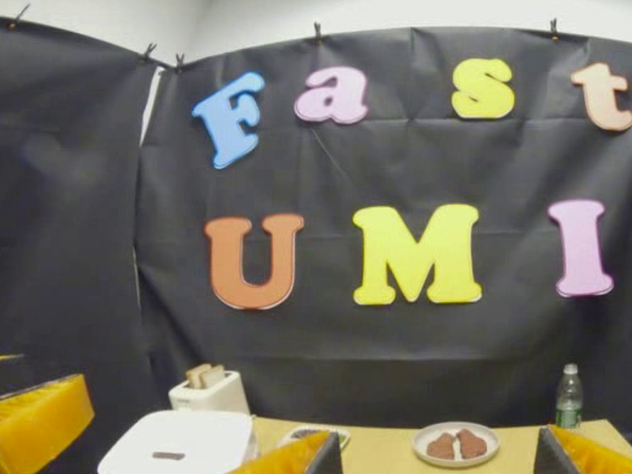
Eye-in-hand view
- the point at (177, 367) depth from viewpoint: 45.5 in
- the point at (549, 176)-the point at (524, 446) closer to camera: the point at (524, 446)
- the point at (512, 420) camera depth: 34.8 in
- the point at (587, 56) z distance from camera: 42.4 in
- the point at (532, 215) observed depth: 39.7 in
